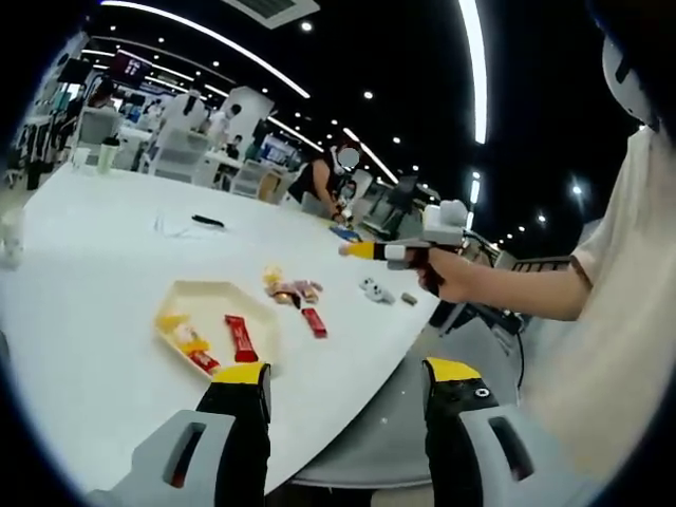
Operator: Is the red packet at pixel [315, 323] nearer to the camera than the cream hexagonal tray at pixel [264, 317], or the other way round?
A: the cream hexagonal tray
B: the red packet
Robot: A
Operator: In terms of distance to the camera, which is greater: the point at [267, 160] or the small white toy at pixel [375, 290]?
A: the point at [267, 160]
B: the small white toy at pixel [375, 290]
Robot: A
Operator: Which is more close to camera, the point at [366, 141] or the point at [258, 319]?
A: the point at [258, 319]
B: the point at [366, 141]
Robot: A
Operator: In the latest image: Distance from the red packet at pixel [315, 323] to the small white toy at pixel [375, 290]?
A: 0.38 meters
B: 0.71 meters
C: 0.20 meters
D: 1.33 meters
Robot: A
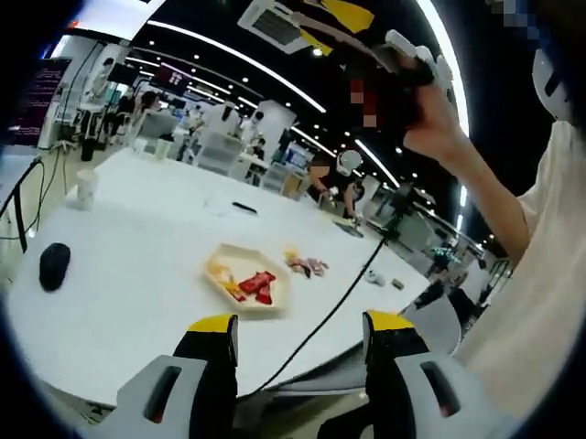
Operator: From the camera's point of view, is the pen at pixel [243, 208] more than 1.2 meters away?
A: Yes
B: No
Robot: B
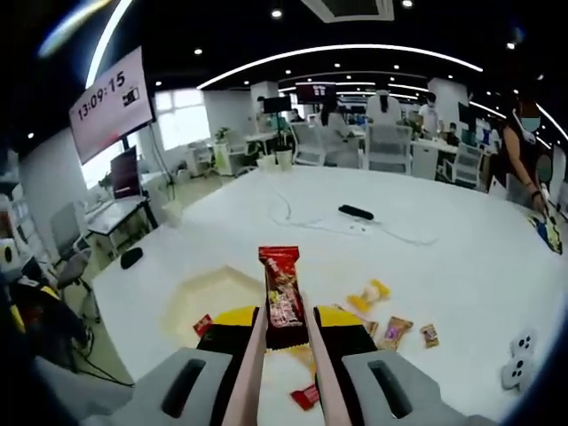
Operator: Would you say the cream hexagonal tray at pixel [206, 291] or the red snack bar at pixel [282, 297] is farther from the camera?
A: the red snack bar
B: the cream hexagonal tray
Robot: B
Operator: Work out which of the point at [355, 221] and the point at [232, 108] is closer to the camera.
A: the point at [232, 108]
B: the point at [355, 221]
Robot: B
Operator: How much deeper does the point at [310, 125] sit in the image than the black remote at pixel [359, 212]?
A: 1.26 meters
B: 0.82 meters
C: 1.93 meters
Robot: A
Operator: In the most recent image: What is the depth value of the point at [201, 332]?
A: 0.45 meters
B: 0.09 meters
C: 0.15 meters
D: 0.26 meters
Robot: D
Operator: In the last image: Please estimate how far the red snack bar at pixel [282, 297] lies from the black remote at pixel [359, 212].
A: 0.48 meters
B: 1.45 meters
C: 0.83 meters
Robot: A
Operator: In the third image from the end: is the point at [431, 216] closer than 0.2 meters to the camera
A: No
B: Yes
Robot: A
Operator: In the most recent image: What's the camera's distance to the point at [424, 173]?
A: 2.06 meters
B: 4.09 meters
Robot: A
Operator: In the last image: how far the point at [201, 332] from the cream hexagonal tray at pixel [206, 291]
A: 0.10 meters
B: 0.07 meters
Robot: A
